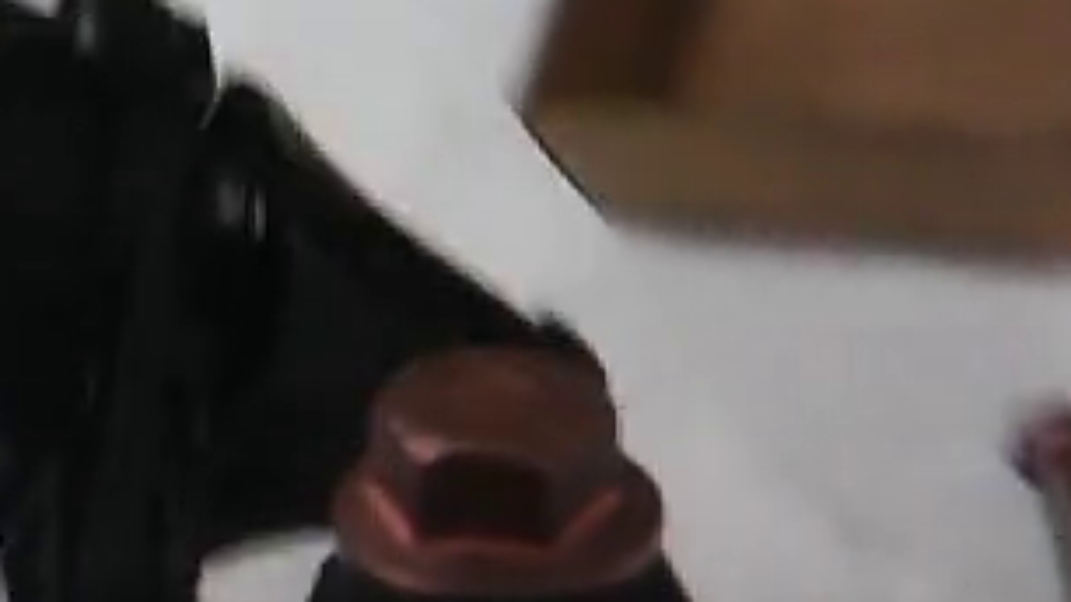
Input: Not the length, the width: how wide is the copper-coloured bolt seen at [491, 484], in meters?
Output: 0.017 m.
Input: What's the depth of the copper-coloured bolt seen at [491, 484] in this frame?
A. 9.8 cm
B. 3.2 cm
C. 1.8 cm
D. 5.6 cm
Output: A. 9.8 cm
